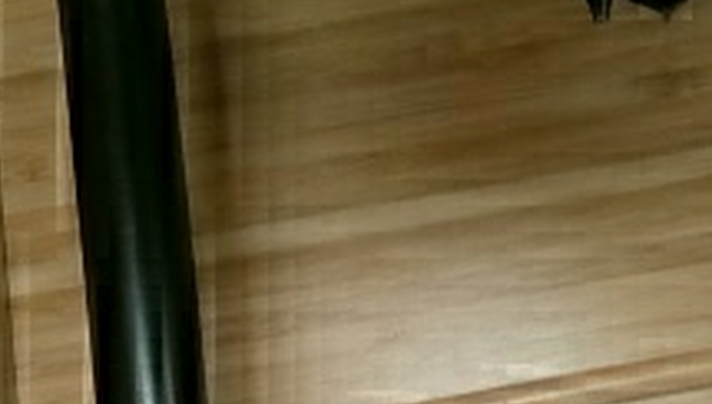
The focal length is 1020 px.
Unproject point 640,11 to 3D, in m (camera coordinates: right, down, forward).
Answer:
(0.076, -0.051, 0.269)

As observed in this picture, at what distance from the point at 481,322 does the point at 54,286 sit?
4.43 inches

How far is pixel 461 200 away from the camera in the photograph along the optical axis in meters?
0.268

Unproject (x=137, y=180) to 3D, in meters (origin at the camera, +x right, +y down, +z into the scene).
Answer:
(-0.045, -0.004, 0.215)

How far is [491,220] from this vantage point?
0.876 ft

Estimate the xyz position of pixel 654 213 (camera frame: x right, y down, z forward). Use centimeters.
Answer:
(7.8, 0.3, 26.3)

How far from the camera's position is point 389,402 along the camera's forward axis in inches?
10.42

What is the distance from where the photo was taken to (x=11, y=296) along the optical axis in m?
0.276

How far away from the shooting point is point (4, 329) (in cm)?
27.0

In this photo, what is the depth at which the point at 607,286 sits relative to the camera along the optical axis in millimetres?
262

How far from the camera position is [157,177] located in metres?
0.216

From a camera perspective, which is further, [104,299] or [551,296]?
[551,296]

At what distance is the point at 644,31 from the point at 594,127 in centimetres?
2.9

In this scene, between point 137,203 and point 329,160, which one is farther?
point 329,160

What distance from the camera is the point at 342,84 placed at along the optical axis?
0.275 meters

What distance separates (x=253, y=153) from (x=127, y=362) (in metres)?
0.082

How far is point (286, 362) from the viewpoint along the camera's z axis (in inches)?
10.57

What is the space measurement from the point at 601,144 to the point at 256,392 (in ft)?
0.365

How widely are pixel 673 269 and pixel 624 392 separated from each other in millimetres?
34

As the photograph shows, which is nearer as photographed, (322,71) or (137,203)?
(137,203)
